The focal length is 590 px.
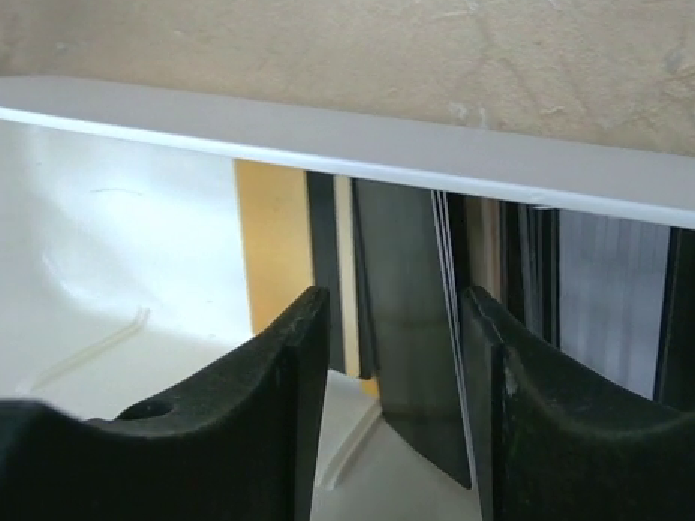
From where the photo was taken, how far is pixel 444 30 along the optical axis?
0.567ft

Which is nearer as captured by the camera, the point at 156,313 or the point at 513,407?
the point at 513,407

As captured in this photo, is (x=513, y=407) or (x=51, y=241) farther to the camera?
(x=51, y=241)

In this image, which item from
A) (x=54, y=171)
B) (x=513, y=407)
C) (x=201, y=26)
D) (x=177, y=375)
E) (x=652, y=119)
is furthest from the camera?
(x=54, y=171)

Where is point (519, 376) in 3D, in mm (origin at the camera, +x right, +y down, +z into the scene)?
(26, 17, 87)

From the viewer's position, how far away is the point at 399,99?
18.5cm

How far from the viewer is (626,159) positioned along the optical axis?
0.141 metres

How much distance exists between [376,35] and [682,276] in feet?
0.383

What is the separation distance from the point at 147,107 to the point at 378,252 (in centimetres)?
8.1

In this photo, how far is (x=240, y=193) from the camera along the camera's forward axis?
8.52 inches

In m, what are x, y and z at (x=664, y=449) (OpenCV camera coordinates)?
(0.021, 0.013, 0.038)

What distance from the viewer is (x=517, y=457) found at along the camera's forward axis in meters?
0.071

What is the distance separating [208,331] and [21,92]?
0.112 meters

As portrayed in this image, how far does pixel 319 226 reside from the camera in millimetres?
204

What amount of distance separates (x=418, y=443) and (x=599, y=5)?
148mm

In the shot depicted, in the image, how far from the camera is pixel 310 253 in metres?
0.209

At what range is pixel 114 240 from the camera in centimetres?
25.1

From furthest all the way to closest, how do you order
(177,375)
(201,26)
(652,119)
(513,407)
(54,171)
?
1. (54,171)
2. (177,375)
3. (201,26)
4. (652,119)
5. (513,407)

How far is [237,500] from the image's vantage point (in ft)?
0.200

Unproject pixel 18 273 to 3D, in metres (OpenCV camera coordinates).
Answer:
(-0.138, 0.005, 0.259)

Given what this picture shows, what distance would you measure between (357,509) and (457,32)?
0.477 ft

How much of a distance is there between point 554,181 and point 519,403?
0.047 meters

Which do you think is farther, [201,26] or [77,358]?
[77,358]
